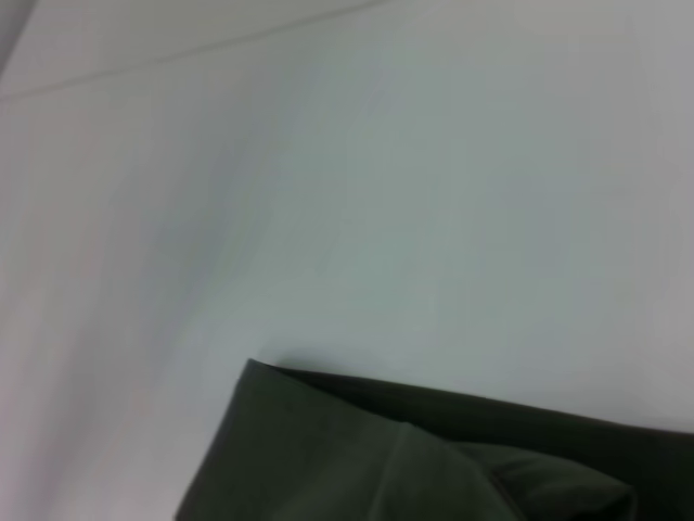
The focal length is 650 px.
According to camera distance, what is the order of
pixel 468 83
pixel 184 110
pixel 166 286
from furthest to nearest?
pixel 184 110 > pixel 166 286 > pixel 468 83

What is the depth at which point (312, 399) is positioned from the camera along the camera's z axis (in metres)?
0.345

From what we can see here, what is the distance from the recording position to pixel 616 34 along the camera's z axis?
0.333m

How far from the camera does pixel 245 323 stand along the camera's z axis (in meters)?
0.397

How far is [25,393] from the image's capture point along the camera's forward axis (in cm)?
51.5

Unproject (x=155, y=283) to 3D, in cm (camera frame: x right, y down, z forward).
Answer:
(-14.0, 1.5, 46.6)

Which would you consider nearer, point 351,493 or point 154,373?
point 351,493

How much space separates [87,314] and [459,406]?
0.329 m

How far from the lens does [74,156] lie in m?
0.642

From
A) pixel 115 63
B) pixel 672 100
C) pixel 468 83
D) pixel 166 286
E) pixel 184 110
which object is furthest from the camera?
pixel 115 63

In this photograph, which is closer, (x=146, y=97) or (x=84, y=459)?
(x=84, y=459)

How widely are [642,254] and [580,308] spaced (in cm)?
3.4

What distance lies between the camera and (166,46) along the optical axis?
62.5 cm

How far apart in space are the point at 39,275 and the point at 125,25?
0.289m

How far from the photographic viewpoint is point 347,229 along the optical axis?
384 millimetres

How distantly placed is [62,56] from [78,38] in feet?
0.096

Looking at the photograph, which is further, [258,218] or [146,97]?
[146,97]

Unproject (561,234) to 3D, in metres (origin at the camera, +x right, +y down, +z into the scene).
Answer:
(0.095, -0.013, 0.303)

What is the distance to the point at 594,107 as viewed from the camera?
0.322 metres

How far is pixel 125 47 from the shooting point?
2.225ft

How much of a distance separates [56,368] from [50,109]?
0.351 metres

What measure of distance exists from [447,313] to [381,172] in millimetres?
108

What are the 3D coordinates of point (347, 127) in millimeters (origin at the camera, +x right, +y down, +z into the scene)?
(-4, -87, 424)
